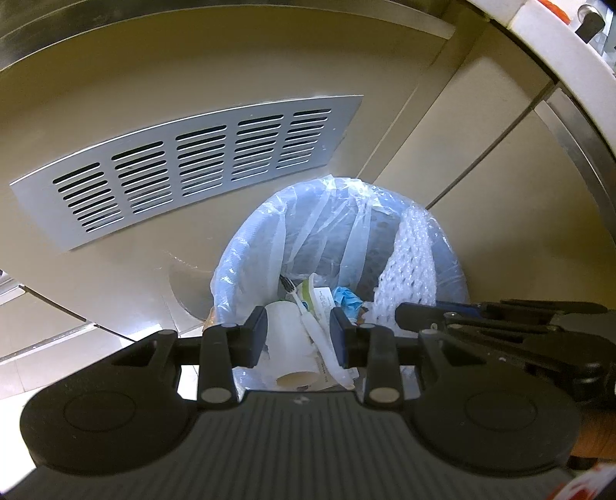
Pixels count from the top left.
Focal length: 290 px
Question: Of the two, pixel (211,90) and pixel (260,259), which one is farther back?
Answer: Pixel (260,259).

Question: the depth at pixel (188,347)? Roughly is fine.
Answer: Around 9 cm.

Question: Depth to pixel (112,272), please. Roughly is fine.
Answer: Around 22 cm.

Question: Taking 9 cm as the threshold, is pixel (138,369) beyond it from the camera?
Answer: No.

Question: Find the real distance, not the image one, between pixel (112,272) and pixel (260,259). Roughly is fine.
Answer: Around 14 cm.

Question: How far does the camera sit from pixel (235,260)? Roughly is fine.
Answer: Around 21 cm.

Question: Tell me the distance between pixel (211,90) and pixel (138,369). Roughly is fine.
Answer: Around 13 cm.

Question: Along the viewing direction, how far away is pixel (382,115)? Roughly is fine.
Answer: Around 22 cm.

